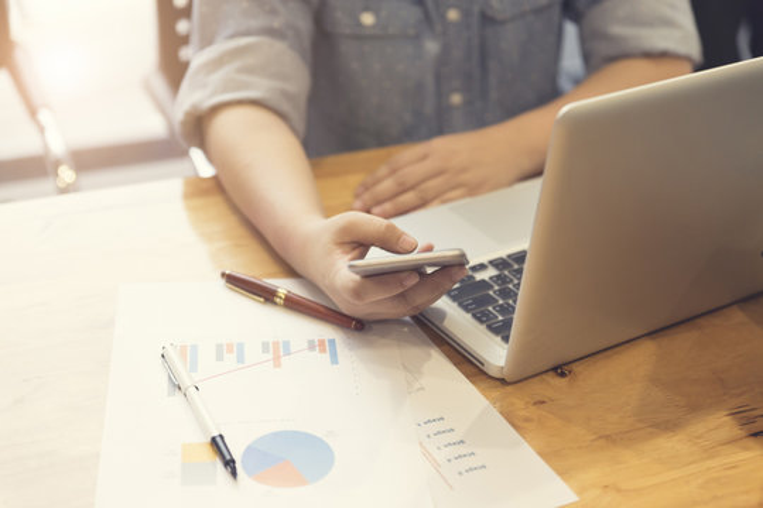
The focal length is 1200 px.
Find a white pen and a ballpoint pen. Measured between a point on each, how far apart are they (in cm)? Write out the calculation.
White pen: pixel (197, 405), depth ≈ 93.4 cm
Ballpoint pen: pixel (287, 299), depth ≈ 106.3 cm
Gap across the image ≈ 9.8 cm
Depth gap = 106.3 - 93.4 = 12.9 cm
Straight-line distance = √(gap across the image² + depth gap²) = √(9.8² + 12.9²) = 16.2 cm
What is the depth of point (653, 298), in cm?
100.3
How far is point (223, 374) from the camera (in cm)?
97.4
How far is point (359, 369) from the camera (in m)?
0.995
